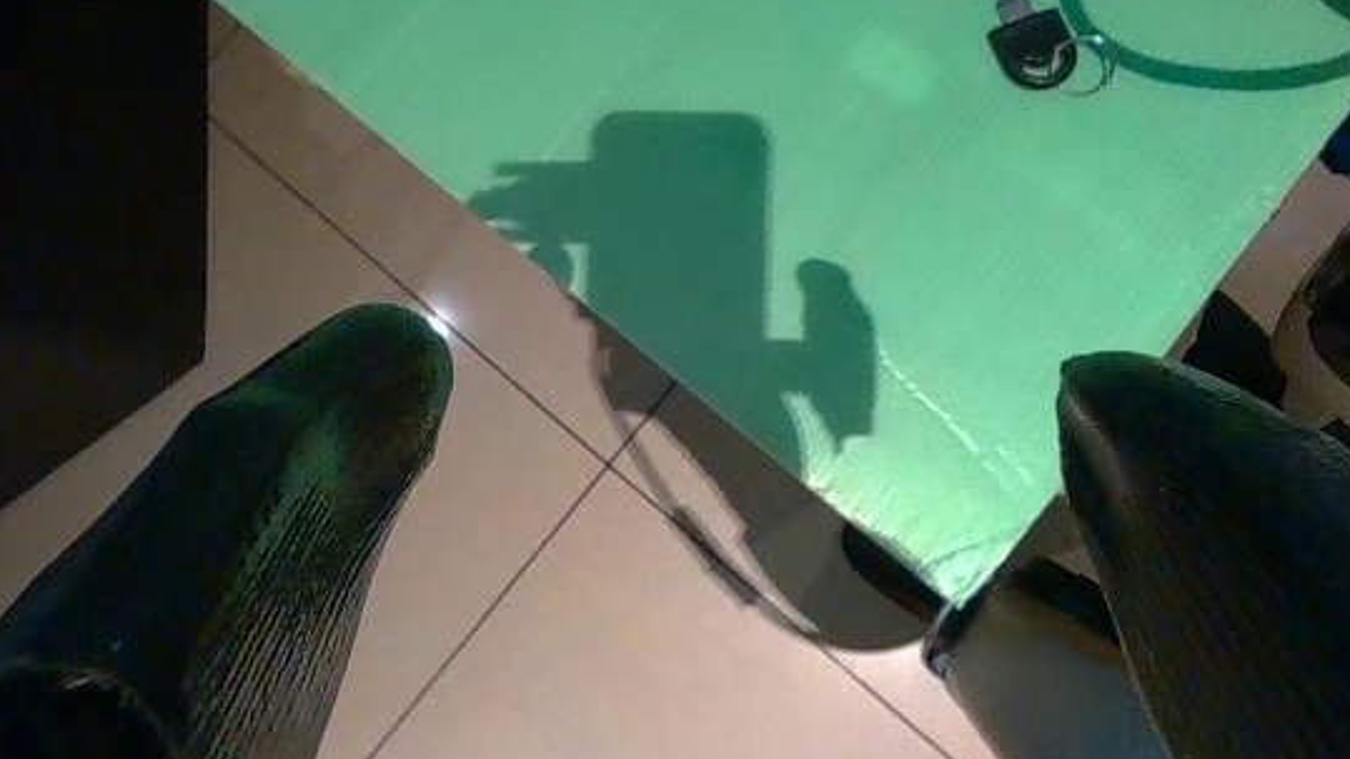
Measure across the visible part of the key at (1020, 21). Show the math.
True size ≈ 1.8 cm
Edge pixels: (990, 37), (1048, 8)
Size in the image = √((1048 - 990)² + (37 - 8)²) = 65 px
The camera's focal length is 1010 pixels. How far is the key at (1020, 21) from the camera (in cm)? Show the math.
Depth = focal length · true size / size in the image = 1010 · 1.8 / 65 = 28.0 cm
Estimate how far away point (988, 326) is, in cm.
26.1
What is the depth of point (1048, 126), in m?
0.266
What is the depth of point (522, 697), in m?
0.799
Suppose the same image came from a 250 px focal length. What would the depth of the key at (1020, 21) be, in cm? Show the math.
Depth = focal length · true size / size in the image = 250 · 1.8 / 65 = 6.9 cm
